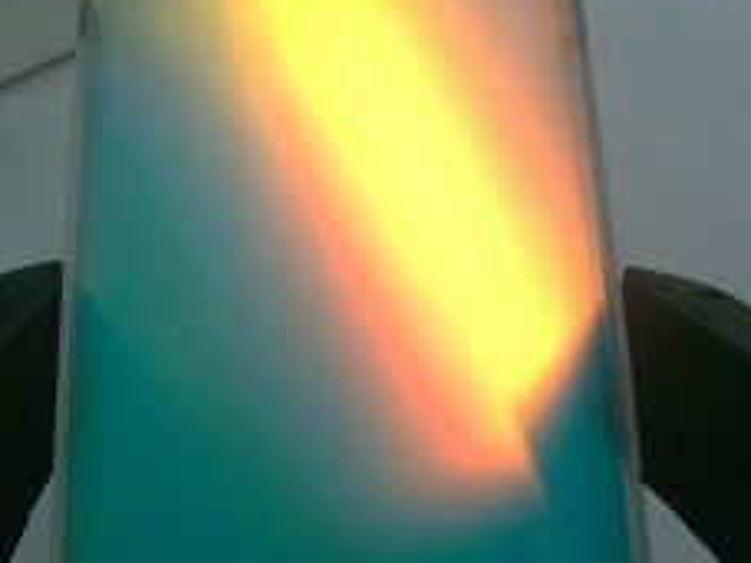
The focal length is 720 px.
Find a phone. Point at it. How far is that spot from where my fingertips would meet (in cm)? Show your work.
Where the fingertips would meet: at (328, 314), depth ~ 11.2 cm
Phone: at (347, 488), depth ~ 7.5 cm
Ahead = object depth - fingertip depth = 7.5 - 11.2 = -3.7 cm
Right of the fingertips ~ -0.1 cm
Down from the fingertips ~ 1.6 cm
Straight-line distance = sqrt(ahead**2 + right**2 + down**2) = sqrt((-3.7)**2 + (-0.1)**2 + 1.6**2) = 4.0 cm
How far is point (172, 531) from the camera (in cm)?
7.6
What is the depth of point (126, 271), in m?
0.082
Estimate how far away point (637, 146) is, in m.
0.249
